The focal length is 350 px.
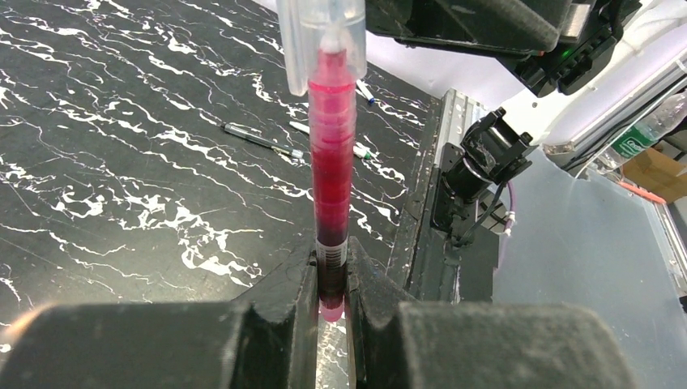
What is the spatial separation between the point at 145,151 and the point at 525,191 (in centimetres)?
61.7

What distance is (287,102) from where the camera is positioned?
551 mm

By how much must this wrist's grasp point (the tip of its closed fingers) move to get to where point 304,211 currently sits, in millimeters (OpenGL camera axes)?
(-39, 0, -292)

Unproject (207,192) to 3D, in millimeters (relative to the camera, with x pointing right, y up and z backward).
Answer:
(-151, 6, -409)

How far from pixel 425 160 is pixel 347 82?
545mm

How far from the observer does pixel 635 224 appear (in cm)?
72.0

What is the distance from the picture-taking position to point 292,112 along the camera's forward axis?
1.776ft

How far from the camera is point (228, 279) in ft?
1.178

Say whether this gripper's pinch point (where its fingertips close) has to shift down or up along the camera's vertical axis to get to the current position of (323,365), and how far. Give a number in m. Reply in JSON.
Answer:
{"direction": "down", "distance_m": 0.148}

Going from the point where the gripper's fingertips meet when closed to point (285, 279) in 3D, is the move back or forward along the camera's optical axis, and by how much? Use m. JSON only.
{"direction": "back", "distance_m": 0.056}

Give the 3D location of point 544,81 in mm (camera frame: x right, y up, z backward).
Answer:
(138, 78, -231)

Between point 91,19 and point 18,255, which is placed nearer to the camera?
point 18,255

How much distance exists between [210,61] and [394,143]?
1.056 feet

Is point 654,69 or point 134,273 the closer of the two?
point 134,273

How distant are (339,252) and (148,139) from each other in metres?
0.399

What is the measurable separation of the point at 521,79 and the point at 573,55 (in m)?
0.036

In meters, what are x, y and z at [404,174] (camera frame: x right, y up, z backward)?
(0.106, 0.036, -0.551)

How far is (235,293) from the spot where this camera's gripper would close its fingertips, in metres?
0.241

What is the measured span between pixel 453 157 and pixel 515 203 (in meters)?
0.136

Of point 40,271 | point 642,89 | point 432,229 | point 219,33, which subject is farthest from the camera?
point 642,89

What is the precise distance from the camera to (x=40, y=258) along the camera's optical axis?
1.017 feet

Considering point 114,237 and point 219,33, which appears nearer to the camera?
point 114,237

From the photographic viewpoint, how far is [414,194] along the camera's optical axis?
532 mm

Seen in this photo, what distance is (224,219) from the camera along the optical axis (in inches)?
15.63

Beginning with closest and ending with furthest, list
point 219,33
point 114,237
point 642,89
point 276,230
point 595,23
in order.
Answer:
point 595,23 < point 114,237 < point 276,230 < point 219,33 < point 642,89

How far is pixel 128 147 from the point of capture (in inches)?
15.99

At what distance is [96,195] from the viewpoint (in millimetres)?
360
